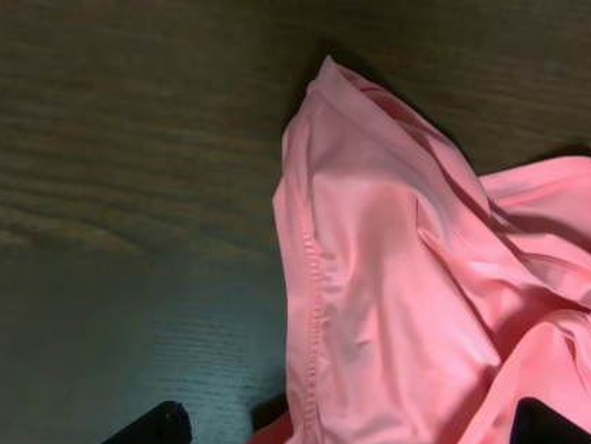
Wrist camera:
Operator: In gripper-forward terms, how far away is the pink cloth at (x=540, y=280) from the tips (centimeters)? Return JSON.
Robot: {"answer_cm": 16.3}
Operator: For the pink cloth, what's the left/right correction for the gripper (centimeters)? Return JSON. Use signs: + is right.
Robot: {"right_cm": 11.4}
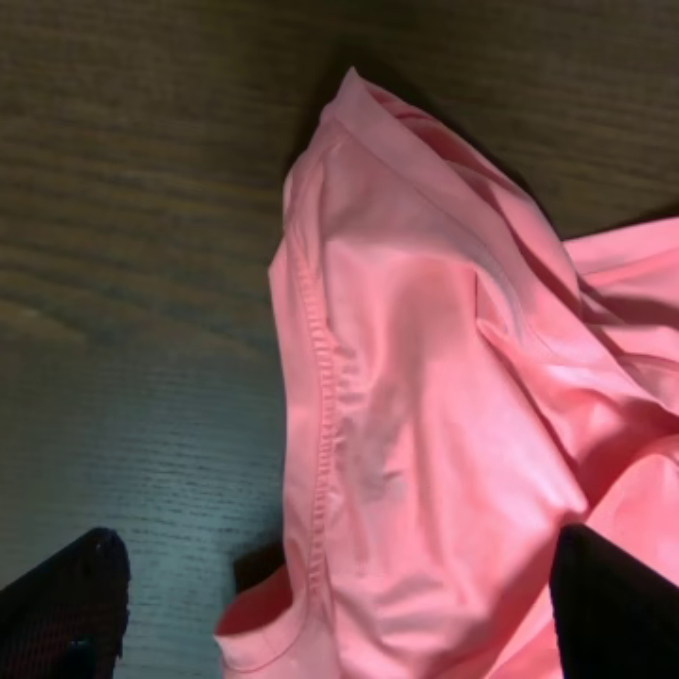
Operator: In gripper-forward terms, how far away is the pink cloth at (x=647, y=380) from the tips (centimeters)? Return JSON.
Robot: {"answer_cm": 14.3}
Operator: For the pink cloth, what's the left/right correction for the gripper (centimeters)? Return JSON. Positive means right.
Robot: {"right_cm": 12.9}
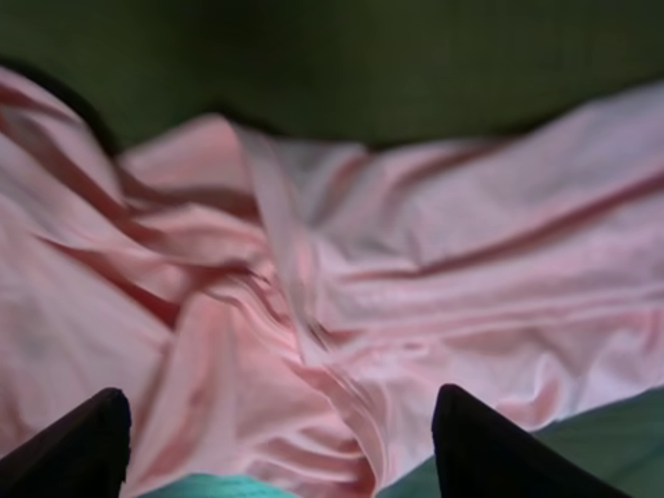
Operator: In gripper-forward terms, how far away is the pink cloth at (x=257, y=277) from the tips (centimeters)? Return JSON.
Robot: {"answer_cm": 15.4}
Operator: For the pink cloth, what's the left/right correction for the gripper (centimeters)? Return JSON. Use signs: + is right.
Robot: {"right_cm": -0.7}
